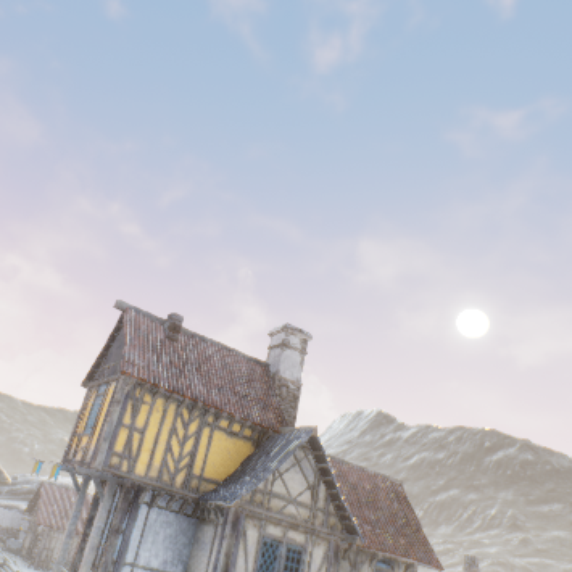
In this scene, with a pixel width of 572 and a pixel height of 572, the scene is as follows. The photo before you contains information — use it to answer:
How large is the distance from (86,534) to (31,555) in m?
29.2

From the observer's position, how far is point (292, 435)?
18.3 meters

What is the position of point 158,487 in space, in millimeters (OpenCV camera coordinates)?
(-4292, 6629, 16711)

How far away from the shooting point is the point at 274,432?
64.7ft

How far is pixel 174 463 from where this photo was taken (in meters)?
17.2

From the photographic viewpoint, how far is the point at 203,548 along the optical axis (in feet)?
55.0

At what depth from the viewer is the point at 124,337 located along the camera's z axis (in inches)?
712

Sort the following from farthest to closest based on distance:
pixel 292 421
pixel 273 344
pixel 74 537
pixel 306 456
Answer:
pixel 74 537 → pixel 273 344 → pixel 292 421 → pixel 306 456

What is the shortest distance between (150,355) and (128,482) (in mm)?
4256

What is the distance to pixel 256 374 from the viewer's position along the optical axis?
2192 centimetres

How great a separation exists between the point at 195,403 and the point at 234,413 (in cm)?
155

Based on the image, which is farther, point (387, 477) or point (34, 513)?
point (34, 513)

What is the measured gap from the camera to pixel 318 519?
1783 centimetres

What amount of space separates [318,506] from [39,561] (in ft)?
107

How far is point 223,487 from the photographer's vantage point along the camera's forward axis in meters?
17.6

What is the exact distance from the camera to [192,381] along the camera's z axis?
18.6 metres

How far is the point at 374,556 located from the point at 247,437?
6.16 m

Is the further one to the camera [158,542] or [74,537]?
[74,537]

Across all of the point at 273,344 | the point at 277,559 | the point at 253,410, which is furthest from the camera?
the point at 273,344

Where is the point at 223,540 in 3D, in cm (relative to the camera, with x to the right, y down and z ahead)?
(-208, 784, 1606)

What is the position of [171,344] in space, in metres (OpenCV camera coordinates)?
(-4.57, 2.30, 19.63)

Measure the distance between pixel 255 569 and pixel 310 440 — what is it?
4.33 meters

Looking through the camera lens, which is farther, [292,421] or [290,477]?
[292,421]
